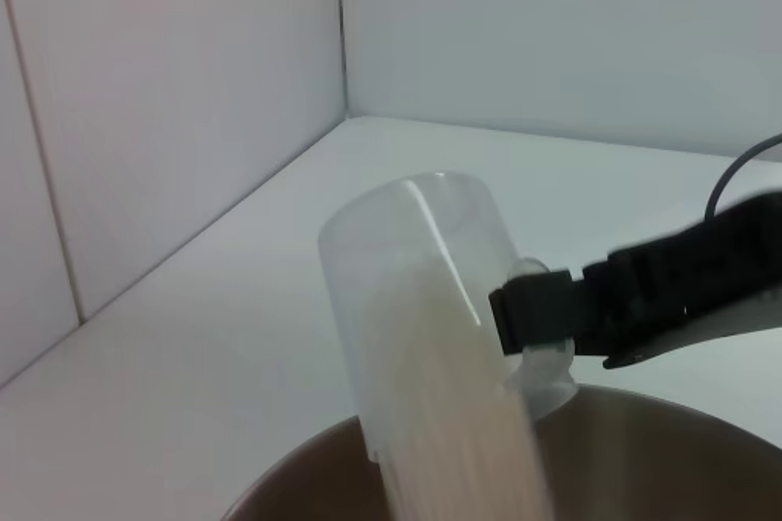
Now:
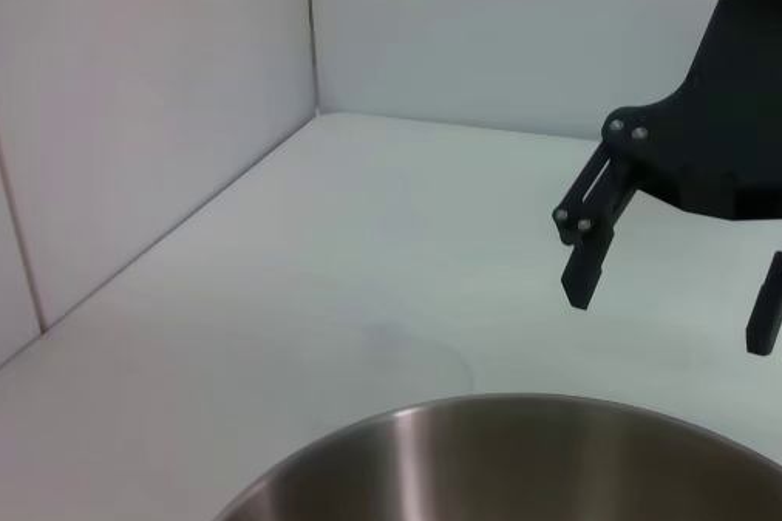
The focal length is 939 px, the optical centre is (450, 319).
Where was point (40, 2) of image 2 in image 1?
[83, 7]
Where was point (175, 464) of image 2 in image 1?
[206, 449]
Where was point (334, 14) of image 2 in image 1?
[363, 21]
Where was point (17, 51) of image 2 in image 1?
[61, 55]
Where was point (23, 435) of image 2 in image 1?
[63, 419]
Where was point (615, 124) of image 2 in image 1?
moved
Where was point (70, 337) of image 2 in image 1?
[107, 329]
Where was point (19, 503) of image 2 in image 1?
[58, 483]
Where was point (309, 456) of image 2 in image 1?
[332, 435]
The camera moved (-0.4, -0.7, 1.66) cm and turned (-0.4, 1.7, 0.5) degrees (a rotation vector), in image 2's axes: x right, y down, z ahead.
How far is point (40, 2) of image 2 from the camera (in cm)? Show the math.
Match in image 1: (83, 7)
Lens distortion: small
Corrected for the turn = (83, 7) rotated by (0.4, -1.7, -0.5) degrees = (47, -1)
Parallax in x = 47 - 40 = 7 px, too small to triangulate
Depth: about 49.8 cm
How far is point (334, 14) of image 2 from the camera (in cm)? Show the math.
Match in image 1: (363, 21)
Lens distortion: small
Corrected for the turn = (363, 21) rotated by (0.4, -1.7, -0.5) degrees = (332, 14)
Parallax in x = 332 - 334 = -2 px, too small to triangulate
Depth: about 81.6 cm
